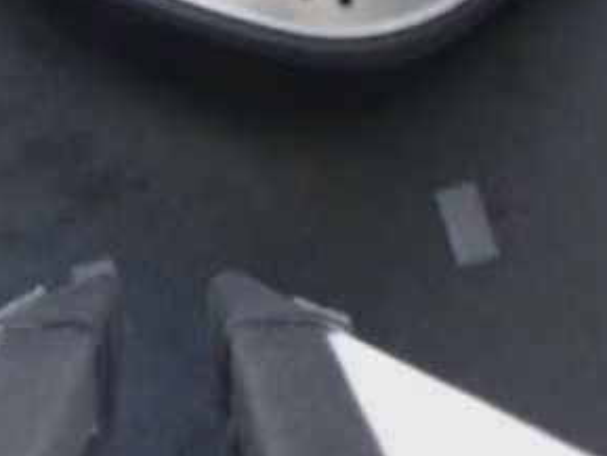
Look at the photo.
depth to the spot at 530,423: 31.1 cm.
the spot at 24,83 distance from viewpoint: 32.9 cm.
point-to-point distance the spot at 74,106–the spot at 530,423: 13.2 cm.
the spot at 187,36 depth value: 33.5 cm.
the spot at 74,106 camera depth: 32.8 cm.
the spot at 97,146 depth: 32.5 cm.
